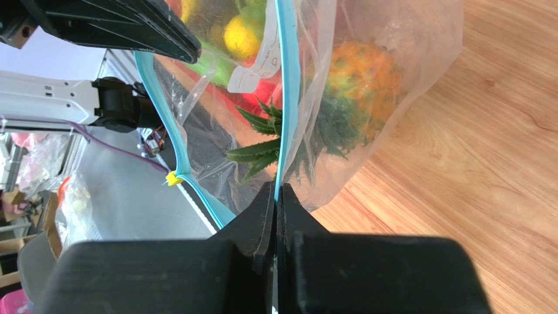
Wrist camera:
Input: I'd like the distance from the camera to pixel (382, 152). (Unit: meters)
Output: 0.352
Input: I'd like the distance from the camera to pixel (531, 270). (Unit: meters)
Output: 0.275
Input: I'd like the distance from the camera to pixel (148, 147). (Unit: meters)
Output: 0.628
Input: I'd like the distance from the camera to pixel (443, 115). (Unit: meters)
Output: 0.315
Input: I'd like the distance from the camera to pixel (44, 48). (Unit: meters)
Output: 0.657
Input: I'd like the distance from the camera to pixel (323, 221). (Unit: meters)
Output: 0.399
